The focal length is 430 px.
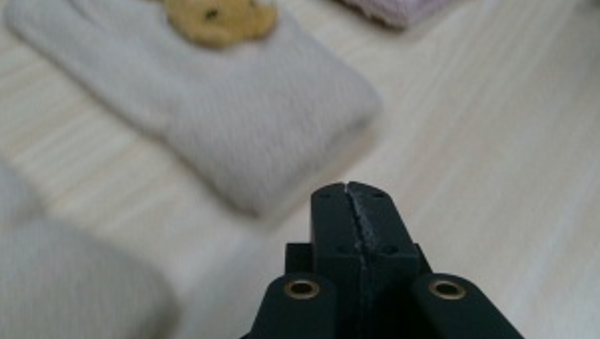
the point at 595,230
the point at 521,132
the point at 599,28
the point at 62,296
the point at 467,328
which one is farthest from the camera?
the point at 599,28

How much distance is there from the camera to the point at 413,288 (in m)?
0.071

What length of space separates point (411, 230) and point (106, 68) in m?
0.147

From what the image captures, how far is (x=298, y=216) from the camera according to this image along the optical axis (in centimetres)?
16.1

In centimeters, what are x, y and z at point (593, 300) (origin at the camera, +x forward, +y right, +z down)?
(15.1, 10.6, 4.7)

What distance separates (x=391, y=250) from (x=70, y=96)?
161mm

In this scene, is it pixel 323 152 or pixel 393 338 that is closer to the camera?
pixel 393 338

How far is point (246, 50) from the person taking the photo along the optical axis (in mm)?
207

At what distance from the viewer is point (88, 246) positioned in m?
0.148

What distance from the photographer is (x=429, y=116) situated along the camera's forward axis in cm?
19.4

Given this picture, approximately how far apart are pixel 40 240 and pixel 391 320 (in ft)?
0.418

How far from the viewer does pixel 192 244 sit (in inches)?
5.98

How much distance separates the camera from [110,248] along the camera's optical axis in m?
0.148

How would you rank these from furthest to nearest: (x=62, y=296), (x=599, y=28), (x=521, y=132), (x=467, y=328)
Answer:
(x=599, y=28)
(x=521, y=132)
(x=62, y=296)
(x=467, y=328)

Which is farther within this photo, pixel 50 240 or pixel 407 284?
pixel 50 240

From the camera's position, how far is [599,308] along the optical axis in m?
0.150

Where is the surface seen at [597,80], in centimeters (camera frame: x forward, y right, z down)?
(21.7, 15.1, -4.5)

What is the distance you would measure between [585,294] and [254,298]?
0.393 feet

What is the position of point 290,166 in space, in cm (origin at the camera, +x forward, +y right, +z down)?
(17.3, -0.4, -0.1)

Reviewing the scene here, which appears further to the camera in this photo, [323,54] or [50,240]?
[323,54]

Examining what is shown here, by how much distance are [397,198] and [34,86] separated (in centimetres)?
15.8

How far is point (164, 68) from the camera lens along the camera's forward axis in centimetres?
19.7

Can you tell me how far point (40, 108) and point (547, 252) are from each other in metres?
0.209
